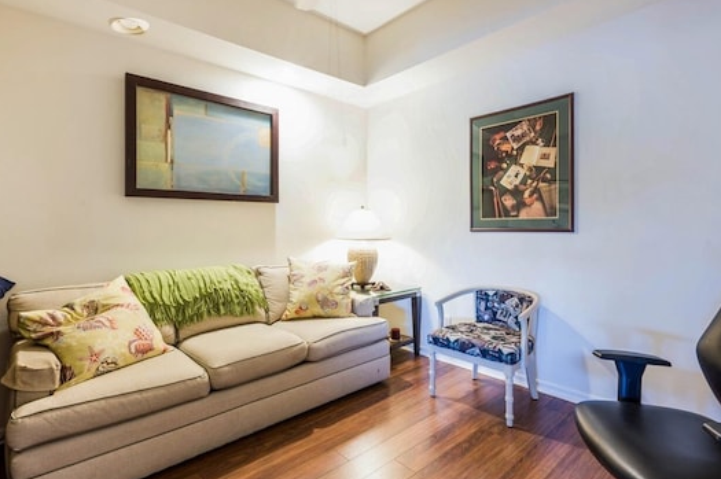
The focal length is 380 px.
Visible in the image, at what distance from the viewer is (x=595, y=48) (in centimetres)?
237

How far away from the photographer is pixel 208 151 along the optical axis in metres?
2.71

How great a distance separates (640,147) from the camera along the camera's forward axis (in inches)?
86.2

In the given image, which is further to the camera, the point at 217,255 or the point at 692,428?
the point at 217,255

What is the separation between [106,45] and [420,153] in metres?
2.35

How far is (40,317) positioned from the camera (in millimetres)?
1684

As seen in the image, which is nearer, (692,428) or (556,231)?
(692,428)

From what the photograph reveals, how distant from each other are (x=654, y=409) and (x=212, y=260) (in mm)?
2672

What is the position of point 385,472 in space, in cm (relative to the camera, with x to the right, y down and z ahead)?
(12, 111, 173)

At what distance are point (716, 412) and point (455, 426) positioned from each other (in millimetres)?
1342

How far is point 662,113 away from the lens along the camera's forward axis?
212 centimetres

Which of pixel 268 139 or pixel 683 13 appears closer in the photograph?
pixel 683 13

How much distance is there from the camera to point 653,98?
2155 millimetres

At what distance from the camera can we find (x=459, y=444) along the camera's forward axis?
1965 mm

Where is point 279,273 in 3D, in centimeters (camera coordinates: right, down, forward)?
(-61, 26, 281)

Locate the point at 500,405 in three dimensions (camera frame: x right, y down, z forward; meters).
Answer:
(0.90, 1.07, 2.37)

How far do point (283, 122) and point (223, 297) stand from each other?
1.54 meters

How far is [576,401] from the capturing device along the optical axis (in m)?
2.41

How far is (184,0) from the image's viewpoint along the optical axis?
2.29 meters

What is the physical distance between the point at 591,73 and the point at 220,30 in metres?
2.34

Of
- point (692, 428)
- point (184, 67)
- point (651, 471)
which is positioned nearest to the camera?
point (651, 471)

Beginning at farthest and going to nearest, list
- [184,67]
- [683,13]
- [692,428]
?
[184,67] > [683,13] > [692,428]

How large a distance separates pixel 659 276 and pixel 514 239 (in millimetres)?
870
